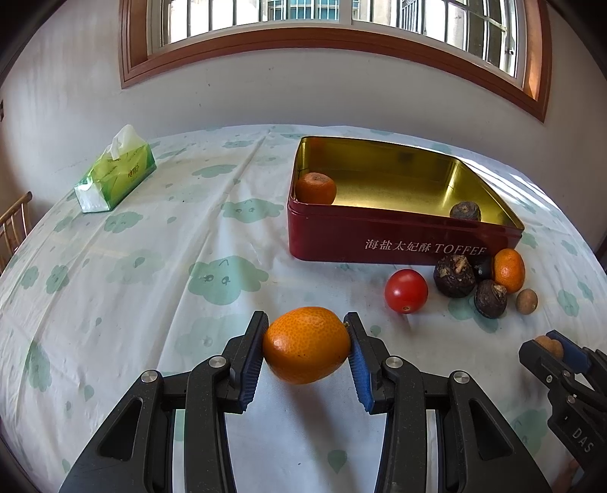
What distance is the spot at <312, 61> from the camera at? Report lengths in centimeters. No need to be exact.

47 cm

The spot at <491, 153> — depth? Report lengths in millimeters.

553 mm

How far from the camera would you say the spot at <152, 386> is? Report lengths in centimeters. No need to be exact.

6 cm

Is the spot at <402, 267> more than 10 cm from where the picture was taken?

Yep

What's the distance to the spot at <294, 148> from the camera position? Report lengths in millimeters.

378 mm

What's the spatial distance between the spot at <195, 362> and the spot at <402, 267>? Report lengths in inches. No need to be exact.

7 in

